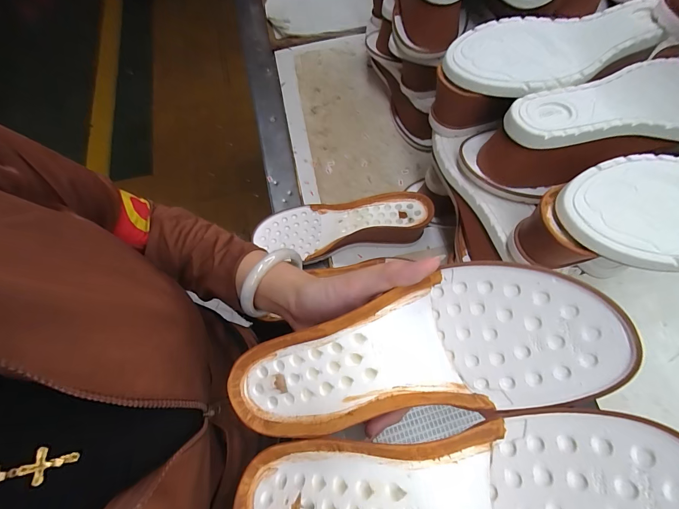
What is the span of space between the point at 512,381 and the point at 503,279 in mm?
62

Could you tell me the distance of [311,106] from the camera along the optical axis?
547mm

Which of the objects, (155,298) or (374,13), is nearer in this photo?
(155,298)

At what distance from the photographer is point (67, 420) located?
0.165 metres

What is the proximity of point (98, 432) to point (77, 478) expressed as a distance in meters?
0.020

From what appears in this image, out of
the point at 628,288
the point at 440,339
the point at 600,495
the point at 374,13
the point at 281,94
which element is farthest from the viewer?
the point at 281,94

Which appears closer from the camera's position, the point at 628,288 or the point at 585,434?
the point at 585,434

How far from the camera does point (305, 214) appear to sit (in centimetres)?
45.6

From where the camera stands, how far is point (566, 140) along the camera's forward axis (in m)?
0.253

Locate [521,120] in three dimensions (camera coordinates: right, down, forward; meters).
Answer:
(0.142, -0.105, 0.250)

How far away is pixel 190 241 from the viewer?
1.070 feet

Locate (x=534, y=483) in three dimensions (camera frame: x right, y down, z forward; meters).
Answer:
(0.101, 0.119, 0.166)

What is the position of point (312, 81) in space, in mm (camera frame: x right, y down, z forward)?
(-49, -309, 568)

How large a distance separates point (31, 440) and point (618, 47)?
0.502 m

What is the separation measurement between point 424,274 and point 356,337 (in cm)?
6.3

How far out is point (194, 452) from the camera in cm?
21.7

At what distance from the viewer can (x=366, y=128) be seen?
52.0 cm

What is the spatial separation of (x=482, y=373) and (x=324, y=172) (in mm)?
375

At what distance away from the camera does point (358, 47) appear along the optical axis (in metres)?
0.602

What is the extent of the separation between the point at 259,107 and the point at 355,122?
18.2 centimetres

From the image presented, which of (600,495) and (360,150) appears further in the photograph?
(360,150)

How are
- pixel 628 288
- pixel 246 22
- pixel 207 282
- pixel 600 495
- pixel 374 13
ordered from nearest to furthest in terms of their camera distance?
pixel 600 495 < pixel 207 282 < pixel 628 288 < pixel 374 13 < pixel 246 22

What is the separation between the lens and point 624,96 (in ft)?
0.866
